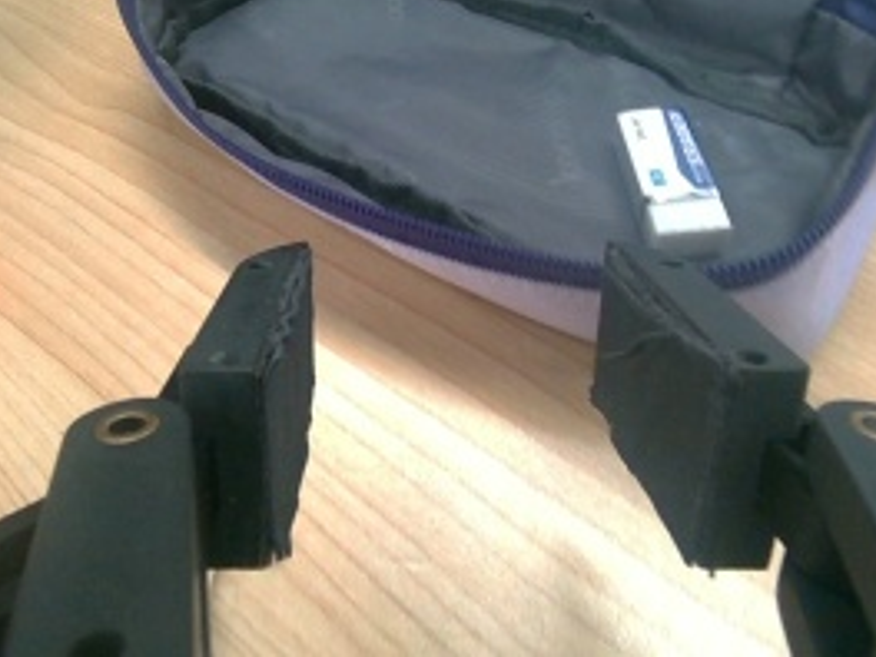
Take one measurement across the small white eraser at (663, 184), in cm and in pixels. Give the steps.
Actual span ≈ 1.9 cm
Opposite edges: (635, 192), (709, 171)
Span in pixels = √((709 - 635)² + (192 - 171)²) = 77 px
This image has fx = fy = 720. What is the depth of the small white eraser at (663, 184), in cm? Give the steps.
Distance = focal length × actual span / span in pixels = 720 × 1.9 / 77 = 17.8 cm
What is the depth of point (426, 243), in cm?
15.0
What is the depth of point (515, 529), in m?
0.14
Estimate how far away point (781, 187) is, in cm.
18.0
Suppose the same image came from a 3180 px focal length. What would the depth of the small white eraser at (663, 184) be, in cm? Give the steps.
Distance = focal length × actual span / span in pixels = 3180 × 1.9 / 77 = 78.5 cm
